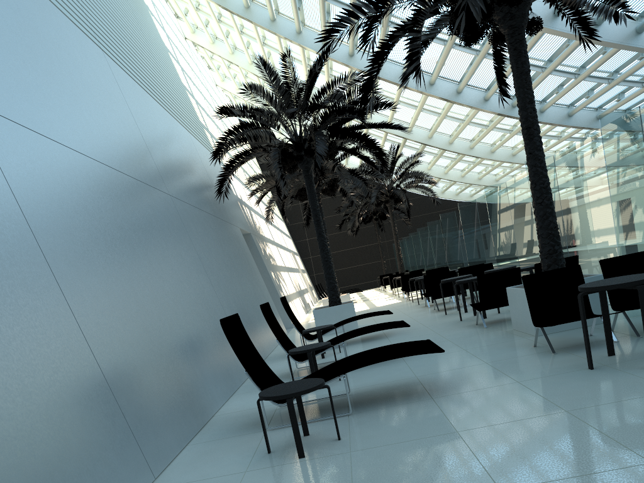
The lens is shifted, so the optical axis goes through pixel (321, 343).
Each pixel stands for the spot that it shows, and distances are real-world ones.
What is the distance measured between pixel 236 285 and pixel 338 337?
362cm

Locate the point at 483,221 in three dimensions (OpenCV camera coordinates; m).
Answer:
(4.43, -3.37, 15.07)

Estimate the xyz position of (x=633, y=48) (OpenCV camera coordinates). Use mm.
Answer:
(7155, -6768, 12589)

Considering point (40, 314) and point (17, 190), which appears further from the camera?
point (17, 190)

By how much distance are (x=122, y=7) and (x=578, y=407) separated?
13280mm

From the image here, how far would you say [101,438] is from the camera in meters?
3.98

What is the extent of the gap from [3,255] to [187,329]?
3.26 m

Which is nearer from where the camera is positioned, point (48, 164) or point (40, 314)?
point (40, 314)

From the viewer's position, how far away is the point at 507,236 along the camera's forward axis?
501 inches

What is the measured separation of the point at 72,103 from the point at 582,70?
1458cm

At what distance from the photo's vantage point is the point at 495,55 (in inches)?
355

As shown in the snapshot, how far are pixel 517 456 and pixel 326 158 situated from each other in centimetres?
1116

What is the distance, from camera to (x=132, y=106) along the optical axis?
9.26m

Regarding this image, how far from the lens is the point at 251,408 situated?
6.53 meters

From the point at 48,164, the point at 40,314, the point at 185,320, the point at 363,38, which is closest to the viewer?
the point at 40,314

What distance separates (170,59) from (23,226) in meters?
14.7

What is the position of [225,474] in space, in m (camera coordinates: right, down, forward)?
(-0.75, 1.02, 4.27)

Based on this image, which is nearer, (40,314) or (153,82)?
(40,314)

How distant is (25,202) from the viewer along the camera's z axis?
4.38m

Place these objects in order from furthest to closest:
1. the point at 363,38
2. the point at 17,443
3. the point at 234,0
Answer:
1. the point at 234,0
2. the point at 363,38
3. the point at 17,443

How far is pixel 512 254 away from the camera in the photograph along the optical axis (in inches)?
503

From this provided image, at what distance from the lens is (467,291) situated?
17715 millimetres

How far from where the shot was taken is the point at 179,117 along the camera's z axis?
532 inches
